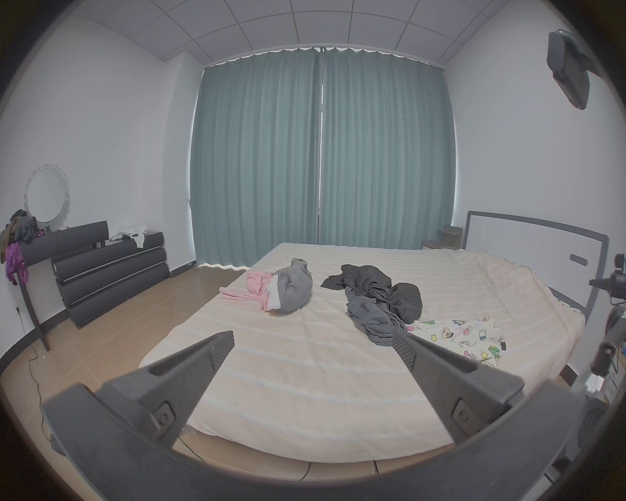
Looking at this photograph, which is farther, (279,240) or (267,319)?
(279,240)

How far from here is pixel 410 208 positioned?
68.68 inches

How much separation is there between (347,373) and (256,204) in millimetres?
1839

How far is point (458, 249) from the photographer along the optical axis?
154.6 cm

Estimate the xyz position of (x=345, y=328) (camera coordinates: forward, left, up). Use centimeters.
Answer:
(47.9, -10.1, -23.5)

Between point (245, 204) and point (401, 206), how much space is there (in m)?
1.784

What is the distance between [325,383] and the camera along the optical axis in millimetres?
299

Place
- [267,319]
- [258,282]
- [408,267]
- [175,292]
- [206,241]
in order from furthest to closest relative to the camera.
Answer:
[206,241], [175,292], [408,267], [258,282], [267,319]

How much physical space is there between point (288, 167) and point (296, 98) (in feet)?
2.765

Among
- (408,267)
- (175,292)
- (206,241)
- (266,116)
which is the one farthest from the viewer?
(206,241)

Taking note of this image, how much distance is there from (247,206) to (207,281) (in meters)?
0.959

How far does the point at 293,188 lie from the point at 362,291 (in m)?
1.462

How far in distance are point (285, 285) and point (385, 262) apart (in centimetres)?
83.6

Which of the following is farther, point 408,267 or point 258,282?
point 408,267

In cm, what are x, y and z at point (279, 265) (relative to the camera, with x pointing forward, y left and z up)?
(102.6, 20.1, -9.1)

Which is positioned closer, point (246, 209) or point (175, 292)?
point (175, 292)

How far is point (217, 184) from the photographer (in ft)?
5.849

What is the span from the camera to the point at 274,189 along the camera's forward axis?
1.771m

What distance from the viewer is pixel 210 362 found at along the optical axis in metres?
0.069

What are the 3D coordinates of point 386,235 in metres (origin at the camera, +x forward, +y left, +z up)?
(1.834, -0.842, 0.172)

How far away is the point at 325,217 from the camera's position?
182.7 cm

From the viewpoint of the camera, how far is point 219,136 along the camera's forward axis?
1.645 m

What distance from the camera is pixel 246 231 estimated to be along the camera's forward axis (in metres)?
1.917
